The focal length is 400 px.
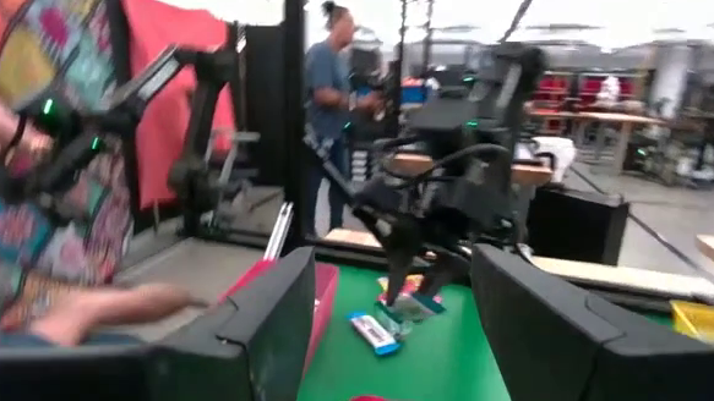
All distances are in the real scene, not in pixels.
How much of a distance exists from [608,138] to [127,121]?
5.117 m

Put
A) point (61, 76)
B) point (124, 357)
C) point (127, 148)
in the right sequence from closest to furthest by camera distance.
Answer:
point (124, 357), point (61, 76), point (127, 148)

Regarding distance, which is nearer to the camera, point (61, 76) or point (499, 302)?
point (499, 302)

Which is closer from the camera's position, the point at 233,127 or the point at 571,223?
the point at 571,223

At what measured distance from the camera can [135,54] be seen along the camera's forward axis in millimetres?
2642

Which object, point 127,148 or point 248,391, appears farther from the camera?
point 127,148

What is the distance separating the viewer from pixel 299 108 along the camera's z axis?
738 millimetres

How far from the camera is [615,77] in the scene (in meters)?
4.524

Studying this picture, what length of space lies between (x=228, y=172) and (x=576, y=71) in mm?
4049

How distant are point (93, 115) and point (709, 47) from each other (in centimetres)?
567.9

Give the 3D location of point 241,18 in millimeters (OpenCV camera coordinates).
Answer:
(-1070, -1690, 3679)

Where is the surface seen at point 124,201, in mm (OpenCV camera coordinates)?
(-1655, 4, 2796)

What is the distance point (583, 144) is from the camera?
15.324ft

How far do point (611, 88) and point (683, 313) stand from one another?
16.269 ft

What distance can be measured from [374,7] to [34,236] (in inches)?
117.06

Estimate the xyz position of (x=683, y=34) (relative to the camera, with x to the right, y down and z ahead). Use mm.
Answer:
(3491, -1771, 4267)

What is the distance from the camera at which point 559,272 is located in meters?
0.770

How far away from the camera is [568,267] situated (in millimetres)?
823

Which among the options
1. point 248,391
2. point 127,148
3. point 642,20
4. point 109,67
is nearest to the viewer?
point 248,391

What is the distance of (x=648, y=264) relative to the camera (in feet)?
8.929

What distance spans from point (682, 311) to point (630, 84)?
5030mm

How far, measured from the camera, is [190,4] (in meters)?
3.170

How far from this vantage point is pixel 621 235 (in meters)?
2.523
